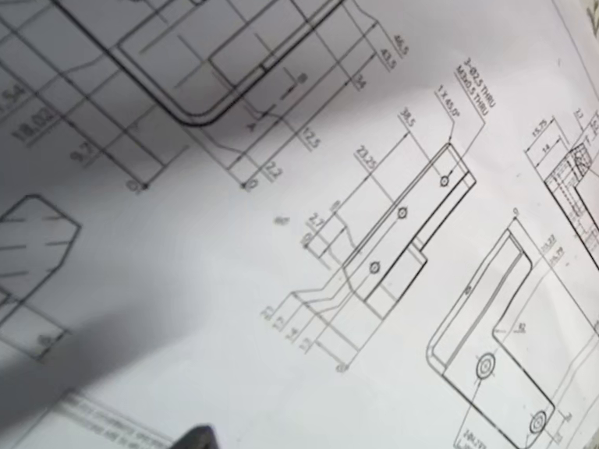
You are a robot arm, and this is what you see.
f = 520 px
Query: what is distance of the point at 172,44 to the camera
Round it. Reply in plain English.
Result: Estimated at 12 centimetres.
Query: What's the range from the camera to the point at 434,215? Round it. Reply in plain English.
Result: Roughly 15 centimetres from the viewpoint.
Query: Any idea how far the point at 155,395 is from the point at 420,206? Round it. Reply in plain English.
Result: About 7 centimetres apart.
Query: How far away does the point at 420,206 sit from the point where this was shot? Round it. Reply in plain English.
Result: Around 15 centimetres.
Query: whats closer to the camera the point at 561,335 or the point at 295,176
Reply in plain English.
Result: Closer: the point at 295,176
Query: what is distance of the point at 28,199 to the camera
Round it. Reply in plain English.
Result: 12 centimetres from the camera.
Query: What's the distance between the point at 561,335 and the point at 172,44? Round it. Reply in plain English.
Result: It comes to 15 centimetres.
